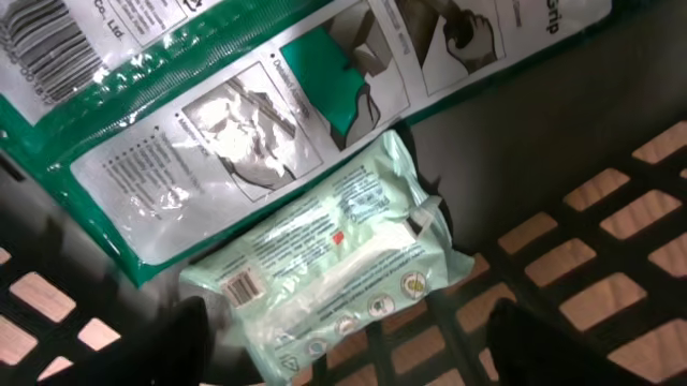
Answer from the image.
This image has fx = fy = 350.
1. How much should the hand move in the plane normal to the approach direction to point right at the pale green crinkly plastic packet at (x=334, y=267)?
0.5 cm left / 3.2 cm down
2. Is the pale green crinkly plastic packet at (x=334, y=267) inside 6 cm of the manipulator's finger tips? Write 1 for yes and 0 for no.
0
